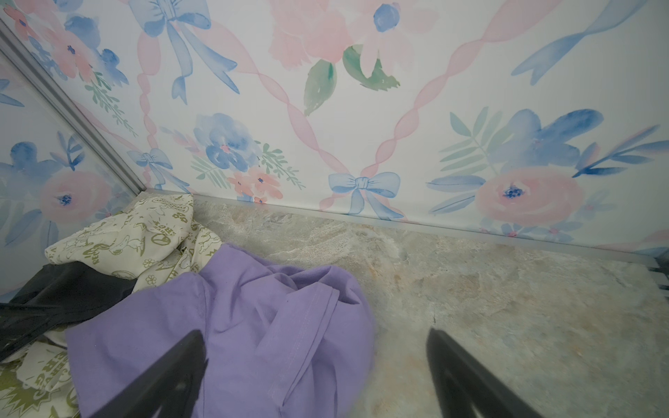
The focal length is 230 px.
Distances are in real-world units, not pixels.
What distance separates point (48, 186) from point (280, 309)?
2.139ft

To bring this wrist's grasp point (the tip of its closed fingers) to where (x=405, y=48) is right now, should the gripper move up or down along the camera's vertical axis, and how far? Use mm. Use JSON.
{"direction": "up", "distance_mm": 244}

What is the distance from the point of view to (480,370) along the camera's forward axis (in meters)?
0.068

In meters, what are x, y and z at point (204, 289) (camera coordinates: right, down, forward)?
(-0.192, 0.129, 0.401)

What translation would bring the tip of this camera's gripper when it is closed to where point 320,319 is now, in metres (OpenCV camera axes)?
(0.006, 0.087, 0.217)

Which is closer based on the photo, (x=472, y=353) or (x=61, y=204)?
(x=472, y=353)

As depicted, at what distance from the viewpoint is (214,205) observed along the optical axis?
61.4cm

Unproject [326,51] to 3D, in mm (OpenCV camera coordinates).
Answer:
(14, -209, 331)

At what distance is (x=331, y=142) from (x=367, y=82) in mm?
118

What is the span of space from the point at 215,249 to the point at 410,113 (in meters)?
0.413

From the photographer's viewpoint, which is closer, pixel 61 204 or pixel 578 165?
pixel 578 165

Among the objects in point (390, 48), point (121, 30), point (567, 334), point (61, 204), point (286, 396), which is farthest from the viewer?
point (61, 204)

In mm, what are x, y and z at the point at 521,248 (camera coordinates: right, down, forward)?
(364, 66, 416)

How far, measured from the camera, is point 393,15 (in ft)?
0.931

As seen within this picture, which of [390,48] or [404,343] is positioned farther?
[404,343]

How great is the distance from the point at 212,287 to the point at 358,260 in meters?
0.267

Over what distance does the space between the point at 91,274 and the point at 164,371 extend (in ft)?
1.502

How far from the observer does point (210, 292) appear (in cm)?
40.4

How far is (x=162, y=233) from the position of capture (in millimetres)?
428

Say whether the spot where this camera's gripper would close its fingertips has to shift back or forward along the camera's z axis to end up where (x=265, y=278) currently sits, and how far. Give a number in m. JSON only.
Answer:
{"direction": "forward", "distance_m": 0.283}

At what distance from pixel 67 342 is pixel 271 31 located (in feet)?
1.580

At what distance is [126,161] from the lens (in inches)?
26.28

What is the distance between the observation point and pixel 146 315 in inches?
13.61

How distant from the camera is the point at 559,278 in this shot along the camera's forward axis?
0.375 m

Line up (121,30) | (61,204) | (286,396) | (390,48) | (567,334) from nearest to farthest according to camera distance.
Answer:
(286,396) → (390,48) → (567,334) → (121,30) → (61,204)

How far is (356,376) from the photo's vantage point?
28.9 centimetres

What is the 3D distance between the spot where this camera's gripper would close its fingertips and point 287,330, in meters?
0.241
